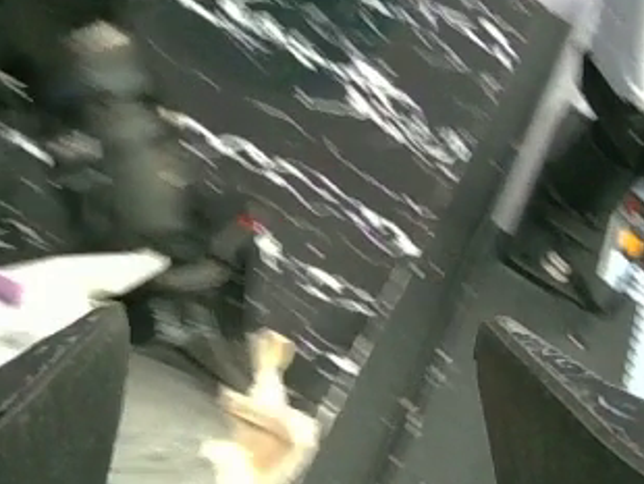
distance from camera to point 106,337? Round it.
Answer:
13 cm
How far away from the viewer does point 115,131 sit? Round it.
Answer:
30 cm
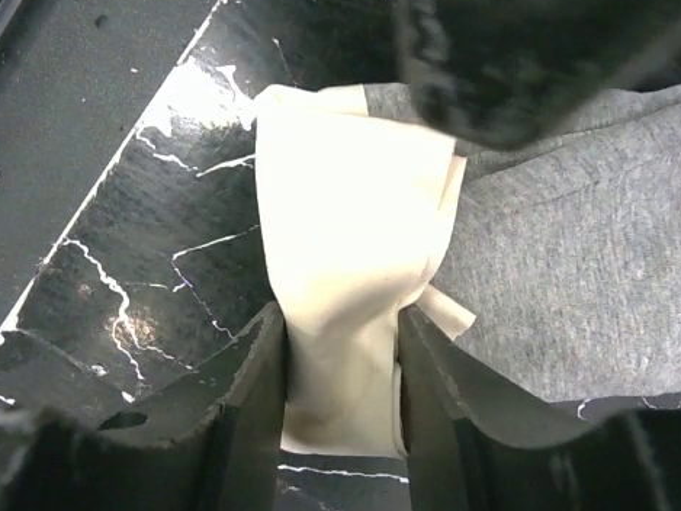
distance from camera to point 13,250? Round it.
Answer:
16 cm
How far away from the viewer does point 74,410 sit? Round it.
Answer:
16 cm
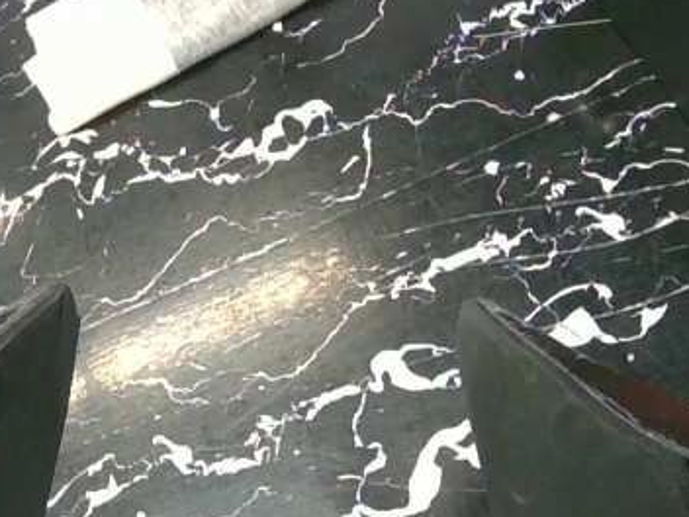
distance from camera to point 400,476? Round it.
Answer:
32 cm
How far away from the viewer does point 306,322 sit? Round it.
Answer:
34 cm
